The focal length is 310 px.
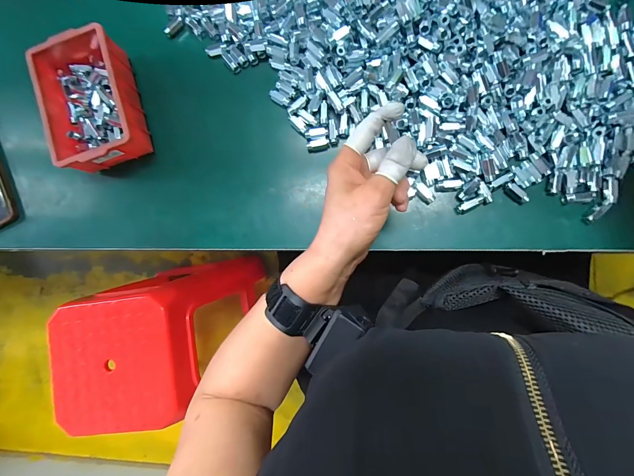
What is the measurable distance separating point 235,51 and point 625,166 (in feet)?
1.487

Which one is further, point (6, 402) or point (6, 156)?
point (6, 402)

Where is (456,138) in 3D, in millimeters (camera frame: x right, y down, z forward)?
(152, -109, 334)

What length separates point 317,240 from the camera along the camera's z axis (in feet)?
0.838

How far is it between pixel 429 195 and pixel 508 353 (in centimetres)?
23.0

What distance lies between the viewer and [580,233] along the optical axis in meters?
0.325

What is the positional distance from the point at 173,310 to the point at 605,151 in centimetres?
77.5

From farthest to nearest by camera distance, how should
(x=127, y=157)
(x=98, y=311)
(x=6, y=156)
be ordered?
(x=98, y=311), (x=6, y=156), (x=127, y=157)

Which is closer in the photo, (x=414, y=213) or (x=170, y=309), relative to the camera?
(x=414, y=213)

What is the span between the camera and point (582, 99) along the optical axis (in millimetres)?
321

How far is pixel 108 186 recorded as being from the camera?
41.1 centimetres

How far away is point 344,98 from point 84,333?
75.9cm

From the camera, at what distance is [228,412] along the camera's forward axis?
0.255 metres

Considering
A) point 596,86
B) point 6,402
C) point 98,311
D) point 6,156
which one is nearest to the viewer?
point 596,86

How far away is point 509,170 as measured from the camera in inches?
13.19

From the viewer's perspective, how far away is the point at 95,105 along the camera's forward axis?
378mm

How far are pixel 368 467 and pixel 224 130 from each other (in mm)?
412

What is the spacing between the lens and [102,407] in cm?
67.1

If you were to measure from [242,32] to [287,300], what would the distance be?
32.9 centimetres

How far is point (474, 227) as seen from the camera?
34.4 centimetres

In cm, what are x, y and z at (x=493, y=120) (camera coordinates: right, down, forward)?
(19.0, -12.6, 32.9)

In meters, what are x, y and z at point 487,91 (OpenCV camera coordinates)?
(0.179, -0.153, 0.320)
